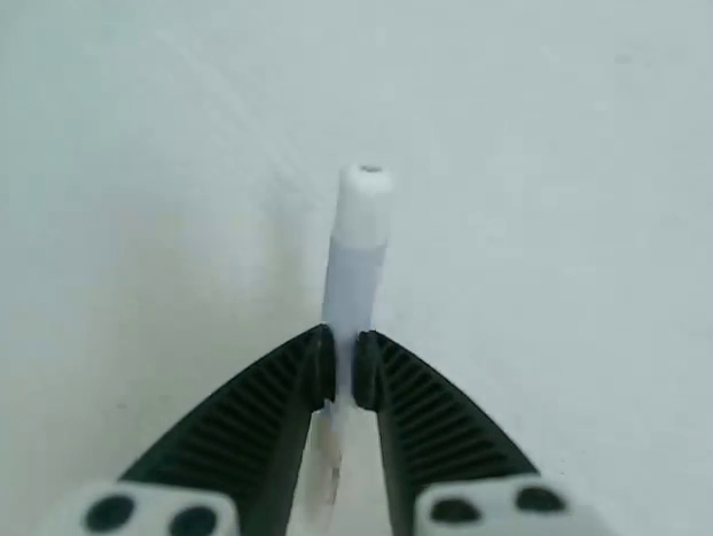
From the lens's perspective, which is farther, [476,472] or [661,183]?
[661,183]

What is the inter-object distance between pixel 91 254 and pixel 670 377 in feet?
0.71

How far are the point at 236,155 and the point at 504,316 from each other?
0.366 ft

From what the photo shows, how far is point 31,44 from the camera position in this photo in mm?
211

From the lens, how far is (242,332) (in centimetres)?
19.9

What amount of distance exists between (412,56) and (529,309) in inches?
3.63

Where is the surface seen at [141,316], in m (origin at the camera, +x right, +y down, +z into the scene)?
(-0.086, 0.019, 0.210)

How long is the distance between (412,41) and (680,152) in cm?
9.0

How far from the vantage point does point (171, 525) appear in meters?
0.07

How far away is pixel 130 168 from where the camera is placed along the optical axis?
8.03 inches

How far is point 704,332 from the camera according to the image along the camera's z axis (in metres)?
0.16

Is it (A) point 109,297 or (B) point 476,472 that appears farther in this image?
(A) point 109,297

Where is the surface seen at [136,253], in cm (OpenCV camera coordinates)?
(-8.7, -0.6, 20.7)

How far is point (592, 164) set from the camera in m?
0.16

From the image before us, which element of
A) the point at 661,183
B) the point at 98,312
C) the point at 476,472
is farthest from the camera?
the point at 98,312

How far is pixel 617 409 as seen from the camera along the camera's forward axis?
16.6 cm

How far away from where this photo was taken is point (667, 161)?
0.510 feet

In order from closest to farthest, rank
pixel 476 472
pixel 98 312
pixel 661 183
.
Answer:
1. pixel 476 472
2. pixel 661 183
3. pixel 98 312

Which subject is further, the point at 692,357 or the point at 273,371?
the point at 692,357

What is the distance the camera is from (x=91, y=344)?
0.714 feet

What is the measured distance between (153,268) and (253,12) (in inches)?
4.04

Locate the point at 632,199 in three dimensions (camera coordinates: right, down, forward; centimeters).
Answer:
(8.5, -2.1, 15.9)

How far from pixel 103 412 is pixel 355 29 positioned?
0.18 meters
